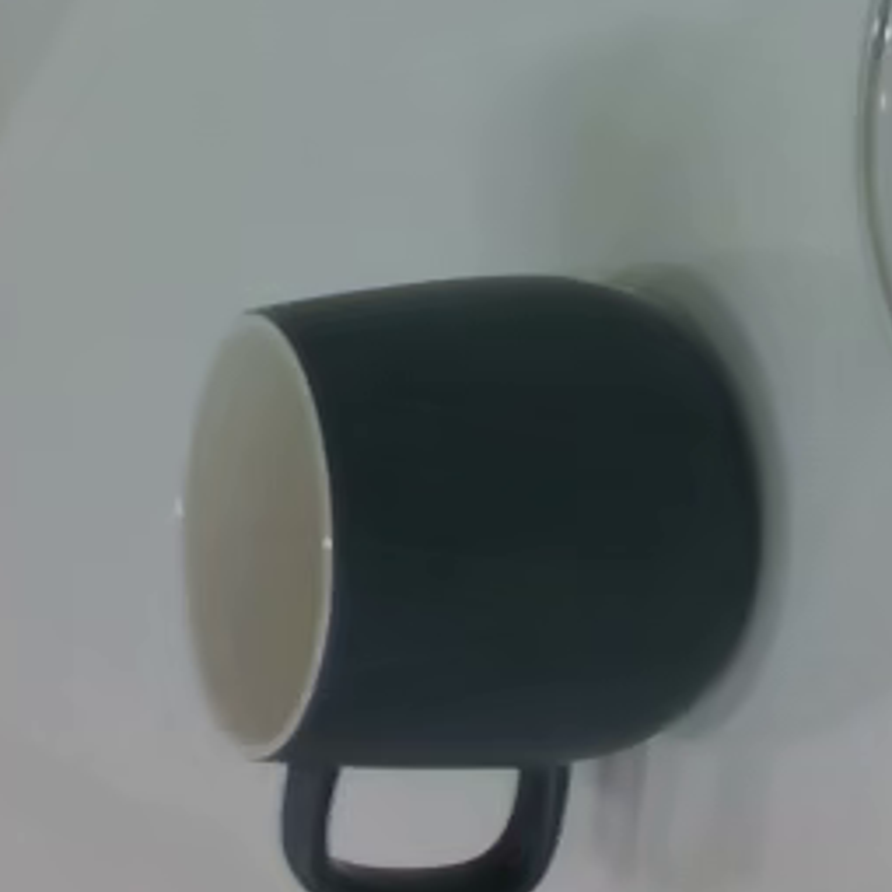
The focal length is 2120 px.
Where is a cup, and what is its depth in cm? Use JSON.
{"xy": [473, 526], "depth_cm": 36.3}
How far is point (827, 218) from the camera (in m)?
0.384
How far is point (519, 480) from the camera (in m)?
0.369
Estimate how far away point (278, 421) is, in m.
0.390
